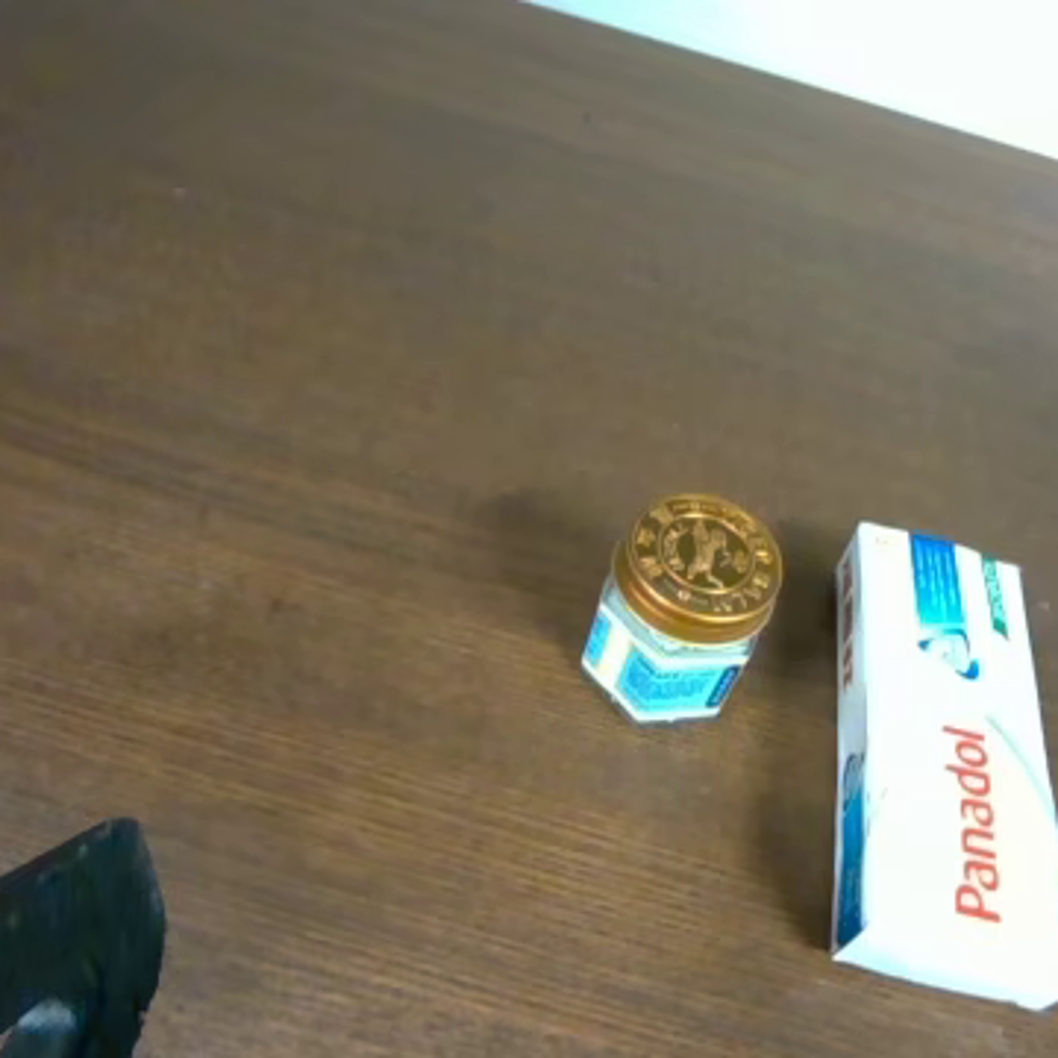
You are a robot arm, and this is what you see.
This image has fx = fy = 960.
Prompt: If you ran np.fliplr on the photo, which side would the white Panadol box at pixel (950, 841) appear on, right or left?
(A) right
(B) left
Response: B

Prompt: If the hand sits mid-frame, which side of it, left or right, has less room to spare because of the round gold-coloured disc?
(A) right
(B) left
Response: A

